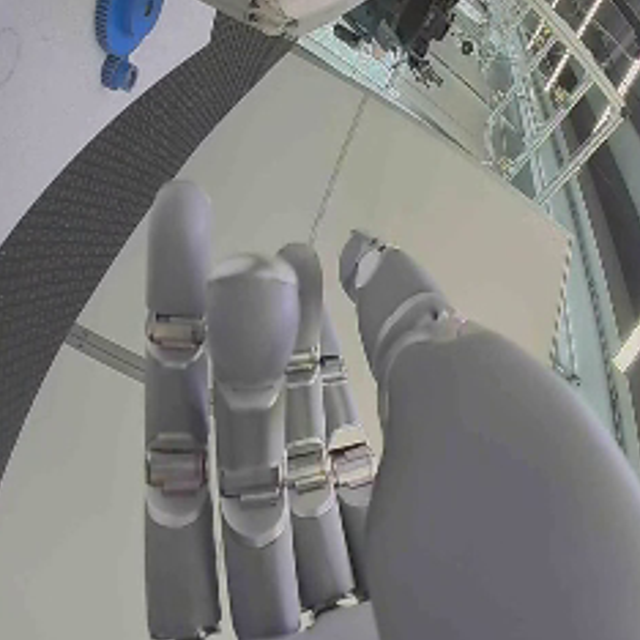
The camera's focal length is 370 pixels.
From the camera, how far is the surface at [608, 151]? Answer in m. No need to be exact. Reply in plain English.
=> Roughly 2.19 m from the viewpoint.
From the camera, how far is the surface at [97, 504]? Answer in m. No need to be exact. Reply in plain English.
=> Roughly 0.80 m from the viewpoint.
From the camera, how far is the surface at [348, 211]? Answer in m. No need to be exact. Reply in plain English.
=> Roughly 1.09 m from the viewpoint.
